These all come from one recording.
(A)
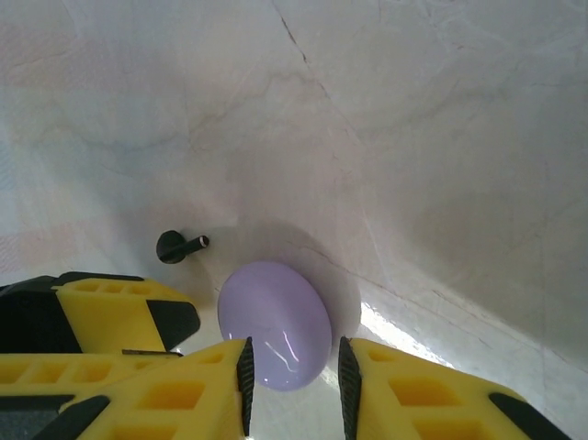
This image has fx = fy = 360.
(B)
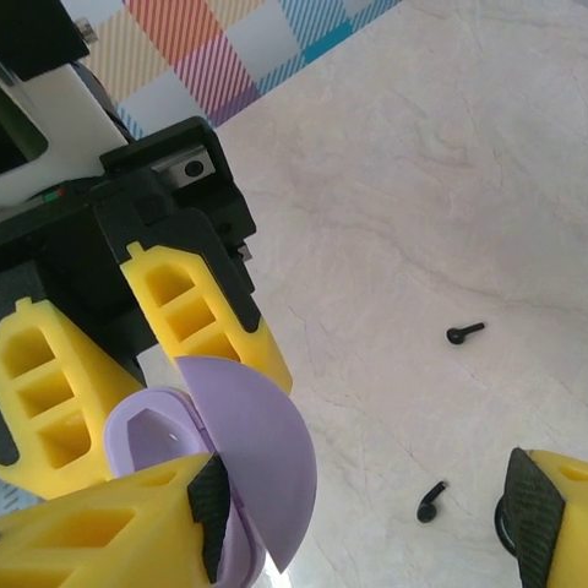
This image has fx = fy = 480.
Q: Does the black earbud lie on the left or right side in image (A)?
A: left
